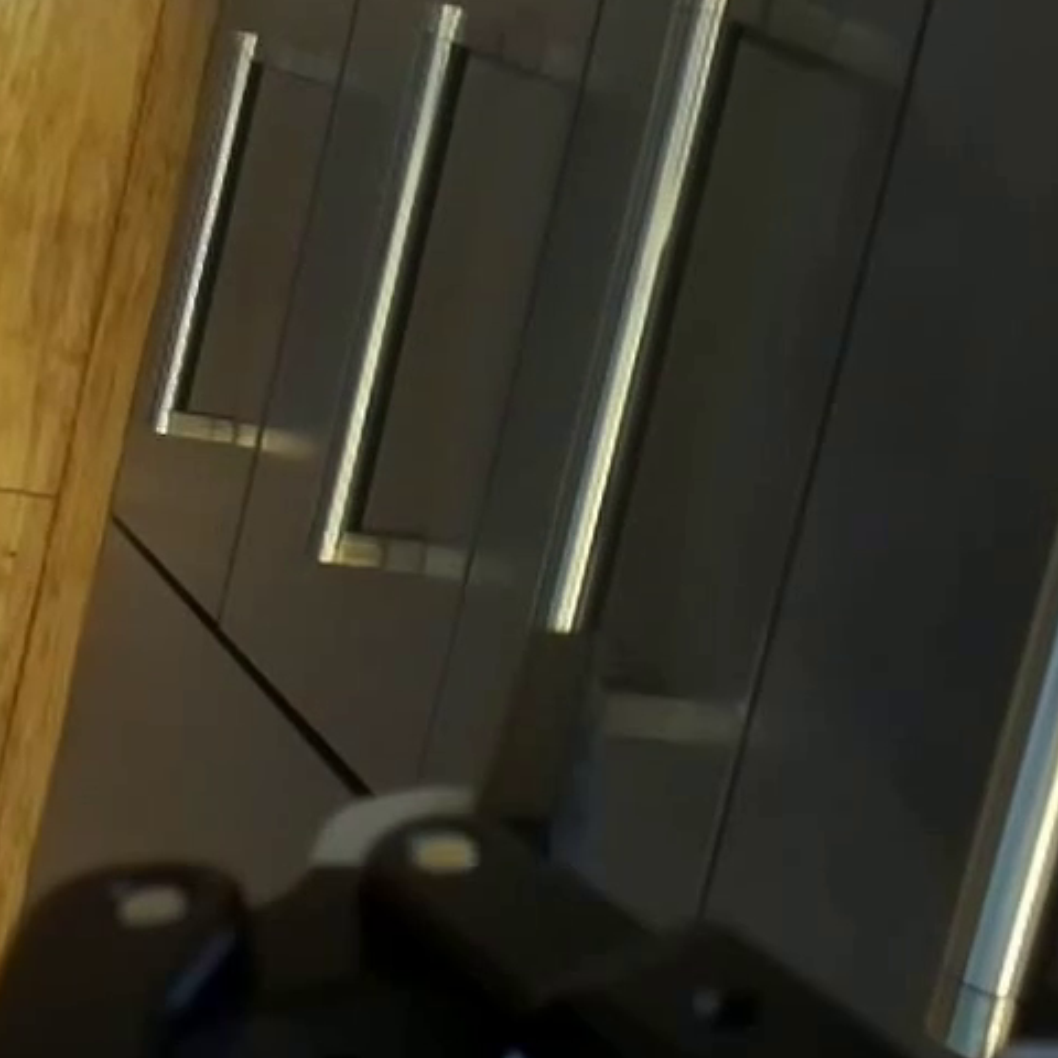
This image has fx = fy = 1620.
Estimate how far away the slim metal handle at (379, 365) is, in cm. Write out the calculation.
Real size ≈ 17.1 cm
Edges: (349, 564), (434, 7)
Size in the image = sqrt((434 - 349)^2 + (564 - 7)^2) = 563 px
Distance from the camera = focal length * real size / size in the image = 1620 * 17.1 / 563 = 49.2 cm
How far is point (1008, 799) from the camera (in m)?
0.234
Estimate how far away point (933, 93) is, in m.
0.329
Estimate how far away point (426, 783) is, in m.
0.474
